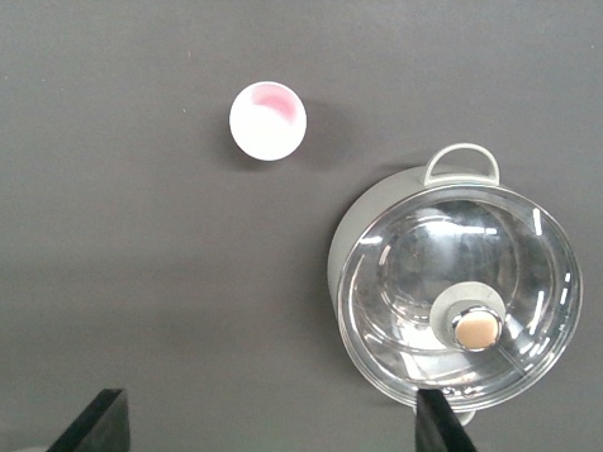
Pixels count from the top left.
Q: Which one's nearer, the grey pot at (x=456, y=294) or the spot at pixel (x=90, y=124)? Tell me briefly.
A: The grey pot at (x=456, y=294), by the look of it.
Q: Compute the depth of the spot at pixel (x=454, y=399) in camera coordinates. (Unit: millimeters) Tell me briefly.
A: I'd estimate 500 millimeters.
Q: Can you tell how far the spot at pixel (x=355, y=215) is from the camera (millimeters)? Tell me briefly.
A: The camera is 528 millimeters from the spot at pixel (x=355, y=215).
Q: Is the spot at pixel (x=360, y=379) farther from the camera than the spot at pixel (x=384, y=220)?
A: yes
